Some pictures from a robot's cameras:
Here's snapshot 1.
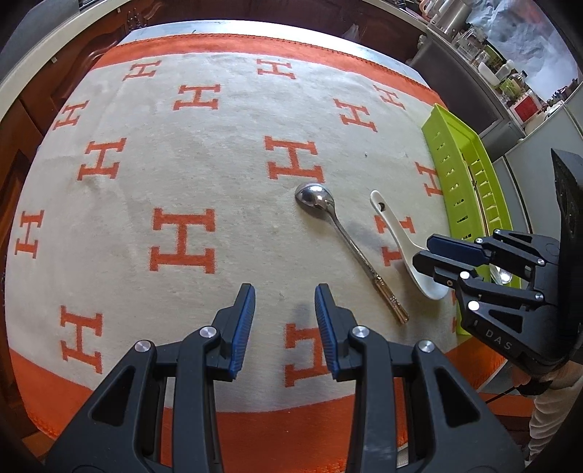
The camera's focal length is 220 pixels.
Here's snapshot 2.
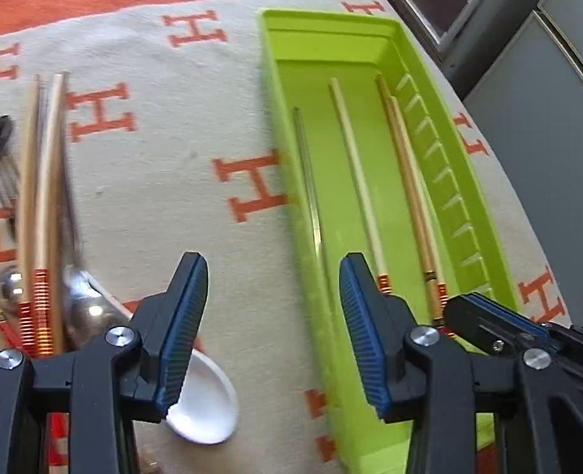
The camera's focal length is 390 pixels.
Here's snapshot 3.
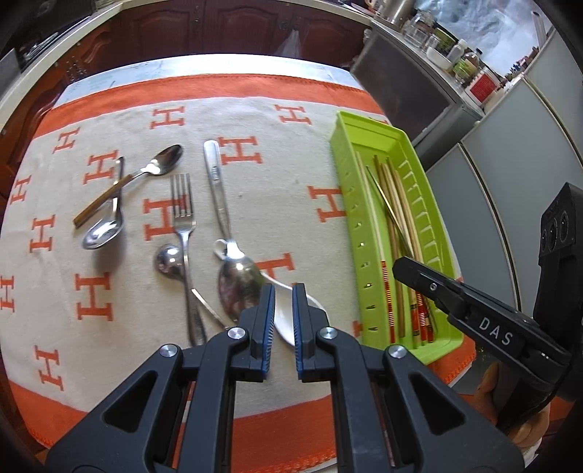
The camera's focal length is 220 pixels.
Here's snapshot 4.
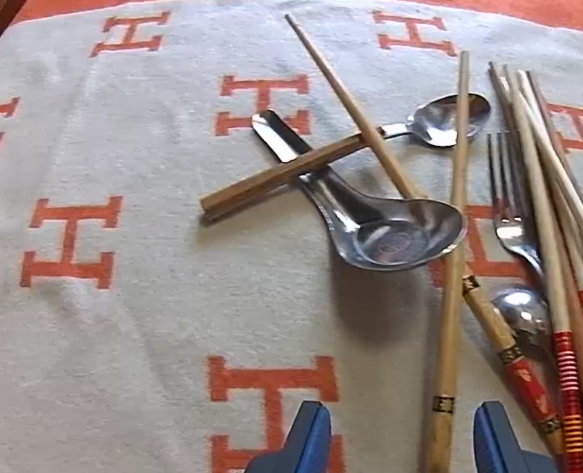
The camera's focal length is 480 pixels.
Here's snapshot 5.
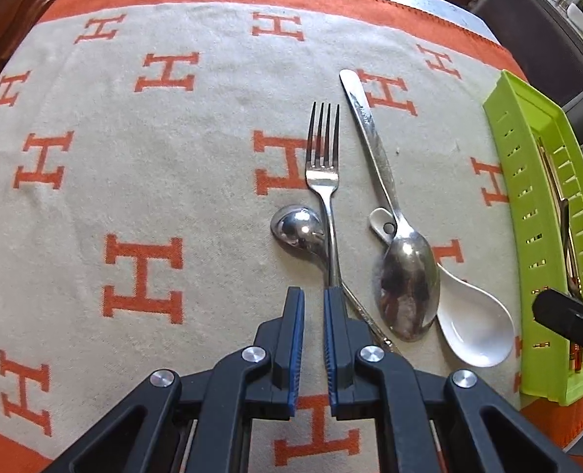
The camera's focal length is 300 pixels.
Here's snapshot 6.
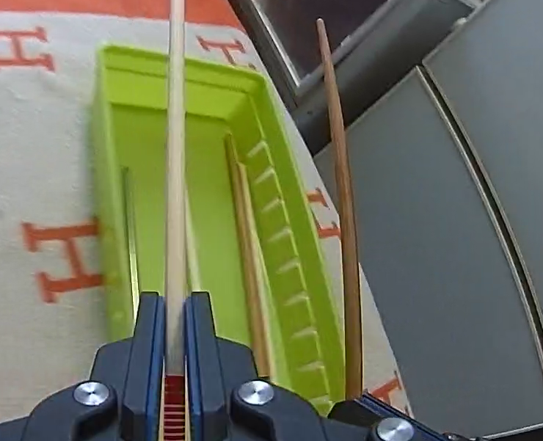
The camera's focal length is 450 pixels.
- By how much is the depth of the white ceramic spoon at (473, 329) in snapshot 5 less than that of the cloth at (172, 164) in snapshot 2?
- 7.5 cm
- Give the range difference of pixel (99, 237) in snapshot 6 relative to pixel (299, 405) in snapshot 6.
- 14.8 cm
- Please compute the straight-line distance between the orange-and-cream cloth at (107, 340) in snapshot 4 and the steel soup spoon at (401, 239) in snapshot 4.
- 11.8 cm
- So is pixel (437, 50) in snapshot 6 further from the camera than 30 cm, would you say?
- Yes
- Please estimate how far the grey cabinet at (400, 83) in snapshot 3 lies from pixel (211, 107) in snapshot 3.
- 76.4 cm
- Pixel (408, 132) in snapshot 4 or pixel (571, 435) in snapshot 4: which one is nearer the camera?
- Pixel (571, 435) in snapshot 4
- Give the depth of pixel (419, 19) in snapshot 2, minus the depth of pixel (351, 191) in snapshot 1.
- 50.3 cm
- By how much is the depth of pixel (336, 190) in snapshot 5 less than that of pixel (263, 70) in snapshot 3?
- 15.9 cm
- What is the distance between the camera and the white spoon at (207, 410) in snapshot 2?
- 17.6 cm
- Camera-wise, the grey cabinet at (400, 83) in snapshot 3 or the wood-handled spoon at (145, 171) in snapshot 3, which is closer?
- The wood-handled spoon
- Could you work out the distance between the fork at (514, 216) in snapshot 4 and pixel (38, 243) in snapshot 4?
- 21.4 cm
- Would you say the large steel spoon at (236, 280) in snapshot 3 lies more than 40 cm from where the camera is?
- No
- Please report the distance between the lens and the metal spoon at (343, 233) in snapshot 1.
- 16.7 cm
